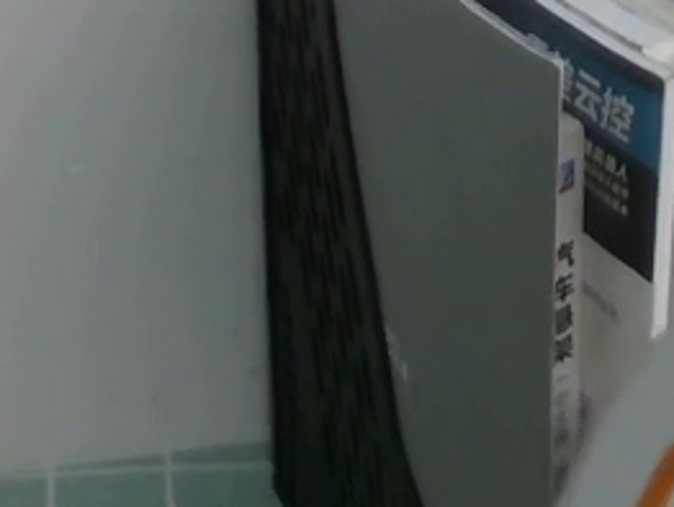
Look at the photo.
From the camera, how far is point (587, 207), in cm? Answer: About 37.6cm from the camera.
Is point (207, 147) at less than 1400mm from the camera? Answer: yep
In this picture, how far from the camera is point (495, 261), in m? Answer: It's about 0.407m away.
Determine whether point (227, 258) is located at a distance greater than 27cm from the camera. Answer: yep
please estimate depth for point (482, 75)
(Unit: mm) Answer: Point (482, 75) sits about 378mm away.
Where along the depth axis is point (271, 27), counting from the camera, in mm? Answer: Somewhere near 563mm.
